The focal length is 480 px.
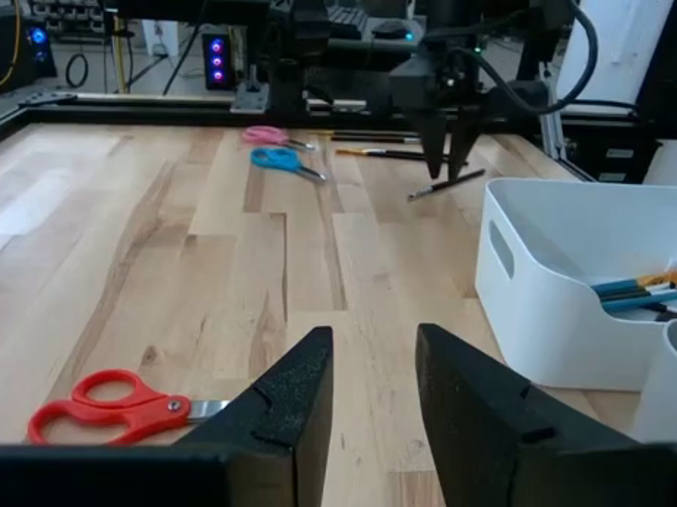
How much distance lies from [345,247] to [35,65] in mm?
4074

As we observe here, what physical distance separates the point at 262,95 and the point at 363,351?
0.561m

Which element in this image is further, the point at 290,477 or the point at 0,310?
the point at 0,310

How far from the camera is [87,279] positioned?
1.133ft

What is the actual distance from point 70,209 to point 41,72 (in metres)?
3.907

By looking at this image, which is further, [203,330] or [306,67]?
[306,67]

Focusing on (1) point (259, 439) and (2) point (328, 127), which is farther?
(2) point (328, 127)

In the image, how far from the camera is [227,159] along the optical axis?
56.8 centimetres

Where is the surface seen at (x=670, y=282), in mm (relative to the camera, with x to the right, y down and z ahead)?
(255, 23, 364)

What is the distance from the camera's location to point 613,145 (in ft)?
2.443

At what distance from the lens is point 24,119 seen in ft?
2.110

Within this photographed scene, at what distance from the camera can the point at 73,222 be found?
41.9 cm

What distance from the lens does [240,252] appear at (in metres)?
0.391

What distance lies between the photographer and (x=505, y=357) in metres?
0.298

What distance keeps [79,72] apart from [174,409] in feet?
13.864

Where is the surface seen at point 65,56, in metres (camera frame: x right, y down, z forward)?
(-2.257, -1.626, 3.868)

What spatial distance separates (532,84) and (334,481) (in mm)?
391

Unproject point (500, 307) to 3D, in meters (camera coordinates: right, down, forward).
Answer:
(0.105, 0.035, 0.307)

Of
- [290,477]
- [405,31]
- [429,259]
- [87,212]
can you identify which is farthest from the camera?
[405,31]

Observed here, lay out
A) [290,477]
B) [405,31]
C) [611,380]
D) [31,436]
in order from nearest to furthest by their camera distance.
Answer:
[290,477]
[31,436]
[611,380]
[405,31]

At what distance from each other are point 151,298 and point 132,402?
10.1 centimetres

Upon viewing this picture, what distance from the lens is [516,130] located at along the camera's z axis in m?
0.724

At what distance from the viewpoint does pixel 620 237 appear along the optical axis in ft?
1.191
